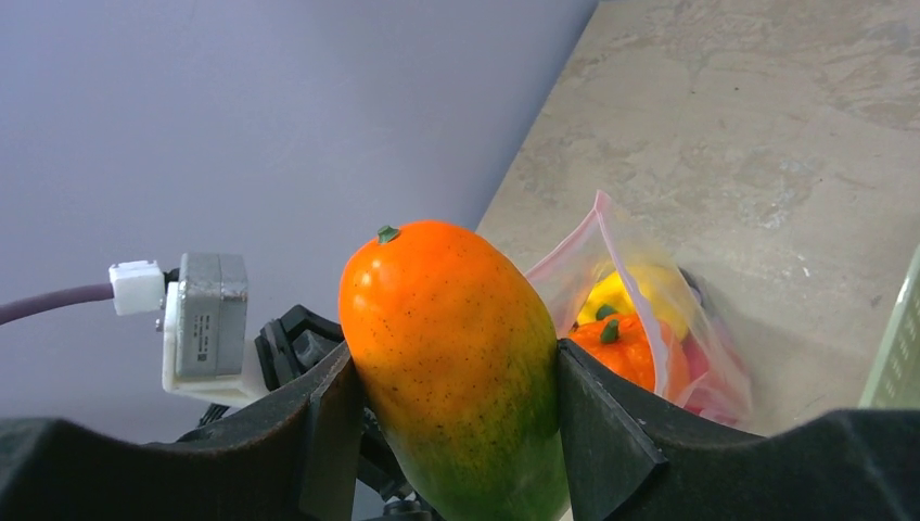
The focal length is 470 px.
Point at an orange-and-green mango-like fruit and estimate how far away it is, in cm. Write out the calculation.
Pixel: (456, 326)
Opposite edges: (374, 411), (557, 344)
Size in pixels = sqrt((557 - 374)**2 + (411 - 344)**2) = 195 px
Actual size ~ 5.2 cm
Depth = focal length * actual size / size in pixels = 470 * 5.2 / 195 = 12.5 cm
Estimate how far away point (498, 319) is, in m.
0.119
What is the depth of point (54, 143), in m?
0.438
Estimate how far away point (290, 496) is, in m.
0.074
